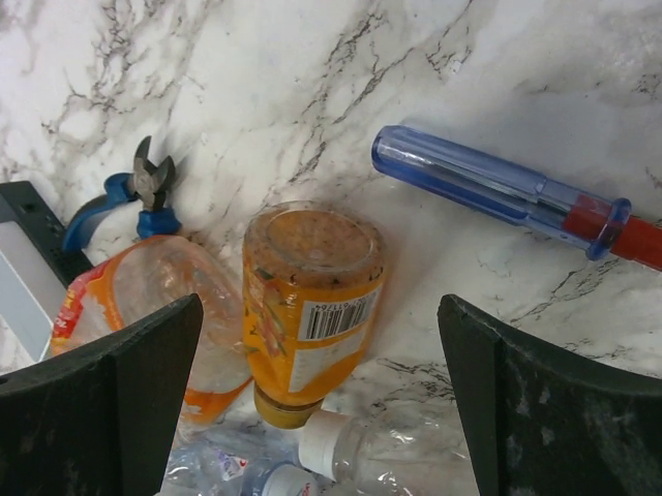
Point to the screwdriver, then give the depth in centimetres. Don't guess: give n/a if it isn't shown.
column 497, row 190, 14.9 cm
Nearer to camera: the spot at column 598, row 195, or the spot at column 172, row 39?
The spot at column 598, row 195.
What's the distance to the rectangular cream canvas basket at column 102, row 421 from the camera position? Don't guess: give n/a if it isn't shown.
n/a
